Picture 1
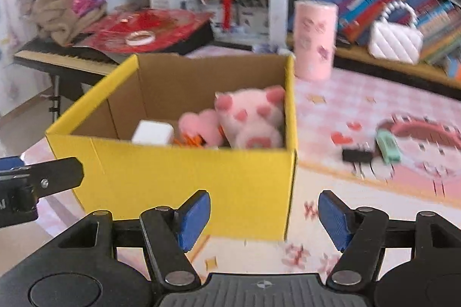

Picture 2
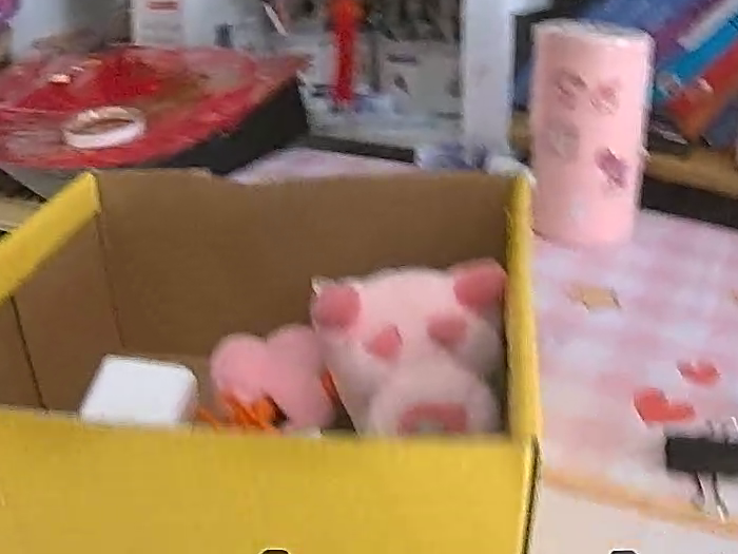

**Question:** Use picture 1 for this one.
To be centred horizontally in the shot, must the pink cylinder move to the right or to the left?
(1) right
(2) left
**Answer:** (2) left

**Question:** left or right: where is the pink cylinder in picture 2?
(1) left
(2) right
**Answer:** (2) right

